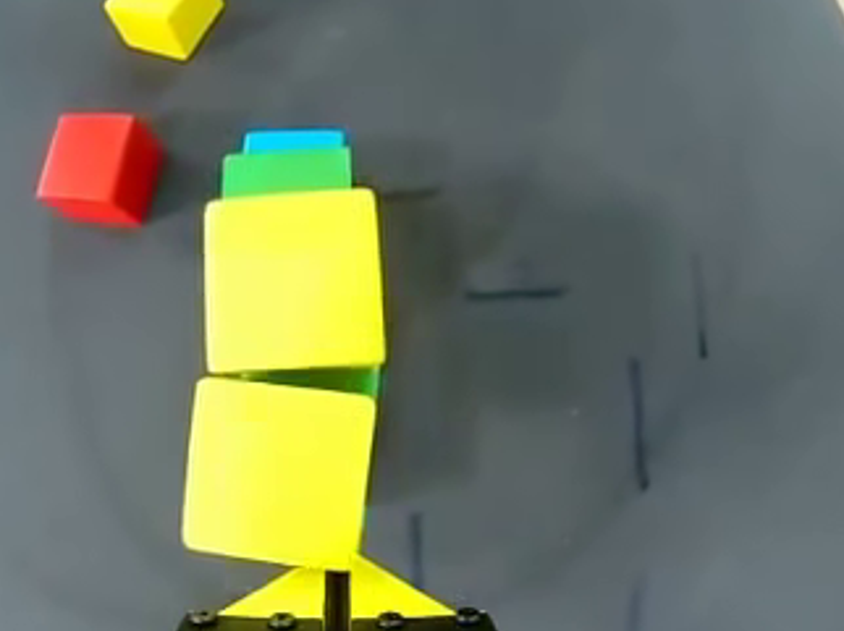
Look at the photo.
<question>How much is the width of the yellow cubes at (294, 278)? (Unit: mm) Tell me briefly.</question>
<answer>Measured across, the yellow cubes at (294, 278) comes to 30mm.</answer>
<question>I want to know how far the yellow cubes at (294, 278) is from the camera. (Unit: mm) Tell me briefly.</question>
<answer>The yellow cubes at (294, 278) is at a depth of 91mm.</answer>
